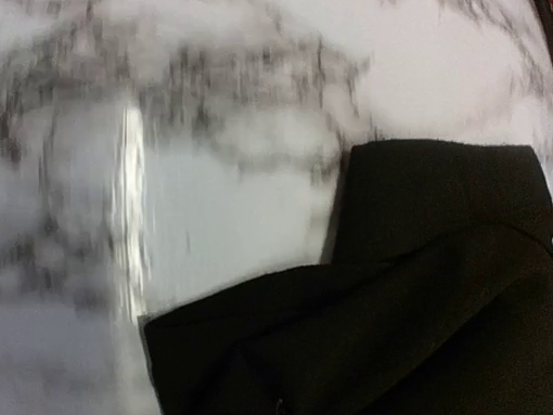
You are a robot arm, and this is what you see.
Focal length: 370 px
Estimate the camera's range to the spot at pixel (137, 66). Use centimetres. 8.9 cm
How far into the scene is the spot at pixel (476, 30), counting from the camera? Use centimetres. 18.3 cm
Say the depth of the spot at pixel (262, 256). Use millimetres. 102 mm
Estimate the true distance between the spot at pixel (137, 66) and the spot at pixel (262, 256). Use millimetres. 63 mm
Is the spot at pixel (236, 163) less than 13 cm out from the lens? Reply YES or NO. YES
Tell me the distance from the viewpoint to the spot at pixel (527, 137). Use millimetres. 203 mm
